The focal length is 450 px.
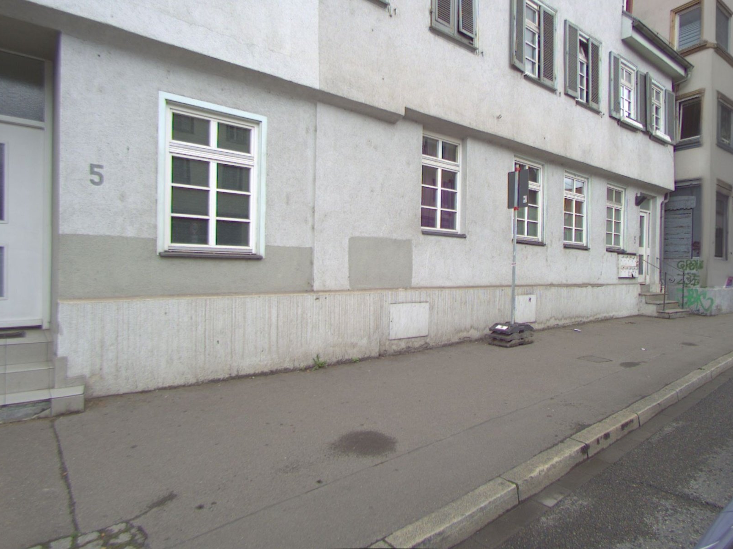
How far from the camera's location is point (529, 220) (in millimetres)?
9286

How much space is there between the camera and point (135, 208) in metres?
4.82

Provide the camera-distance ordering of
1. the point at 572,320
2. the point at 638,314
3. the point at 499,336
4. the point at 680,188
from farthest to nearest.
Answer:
the point at 680,188 > the point at 638,314 > the point at 572,320 > the point at 499,336

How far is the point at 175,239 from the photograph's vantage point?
5127mm

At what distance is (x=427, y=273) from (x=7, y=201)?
538 cm

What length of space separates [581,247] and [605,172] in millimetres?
2141

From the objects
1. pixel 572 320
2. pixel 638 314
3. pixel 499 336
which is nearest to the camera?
pixel 499 336

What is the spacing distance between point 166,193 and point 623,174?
10999 mm

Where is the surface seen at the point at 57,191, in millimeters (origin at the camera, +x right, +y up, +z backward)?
(-3010, 778, -4557)

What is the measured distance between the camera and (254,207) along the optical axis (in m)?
5.70

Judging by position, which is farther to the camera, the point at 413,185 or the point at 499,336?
the point at 499,336

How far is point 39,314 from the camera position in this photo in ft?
16.6

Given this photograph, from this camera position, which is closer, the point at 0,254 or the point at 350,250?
the point at 0,254

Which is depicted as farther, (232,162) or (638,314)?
(638,314)

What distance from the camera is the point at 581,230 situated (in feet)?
34.9

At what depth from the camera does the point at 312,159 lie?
6062 millimetres

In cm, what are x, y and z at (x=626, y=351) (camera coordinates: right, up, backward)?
(417, -119, -712)

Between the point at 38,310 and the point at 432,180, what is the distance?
19.2 ft

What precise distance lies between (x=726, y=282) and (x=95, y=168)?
15729mm

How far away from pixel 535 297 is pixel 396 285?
12.1 ft

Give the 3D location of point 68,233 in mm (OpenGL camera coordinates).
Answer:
(-2841, 380, -4469)

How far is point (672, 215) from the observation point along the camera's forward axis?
13940mm

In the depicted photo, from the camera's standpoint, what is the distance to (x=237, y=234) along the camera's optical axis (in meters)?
5.57
